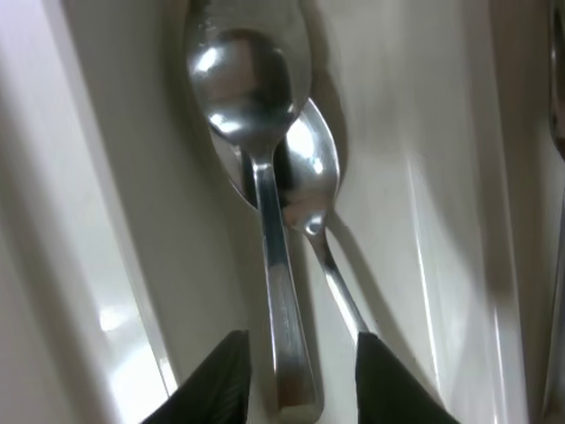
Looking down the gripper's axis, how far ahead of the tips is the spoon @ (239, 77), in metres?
Roughly 0.047 m.
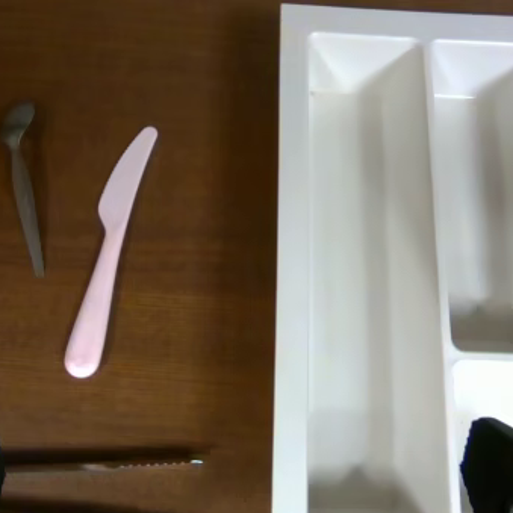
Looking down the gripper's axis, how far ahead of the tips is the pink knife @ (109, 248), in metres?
Roughly 0.222 m.
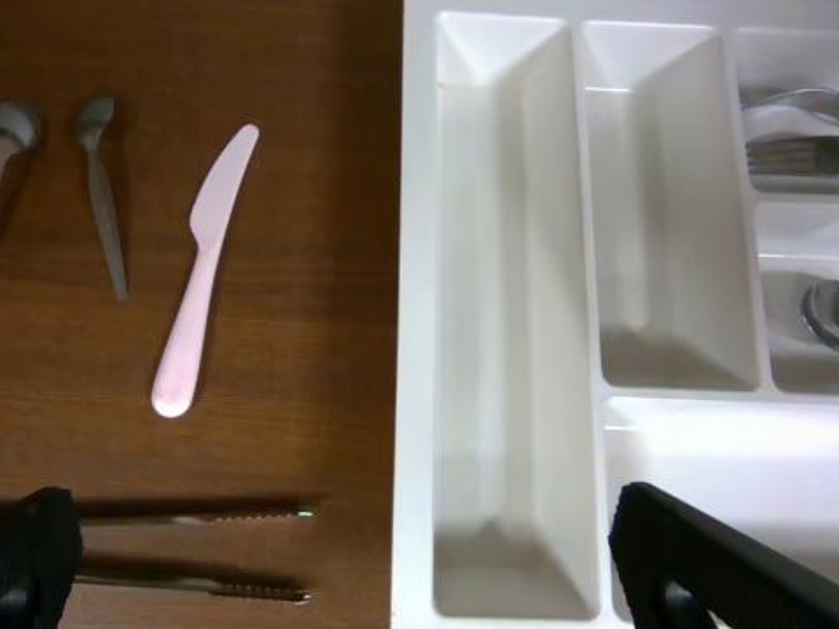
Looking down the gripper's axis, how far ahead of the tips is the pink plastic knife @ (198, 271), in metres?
Roughly 0.222 m.
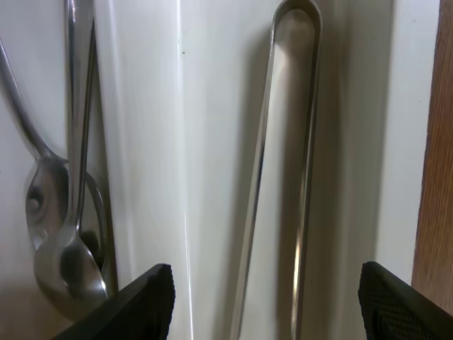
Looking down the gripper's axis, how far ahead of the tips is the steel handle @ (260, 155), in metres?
Roughly 0.075 m.
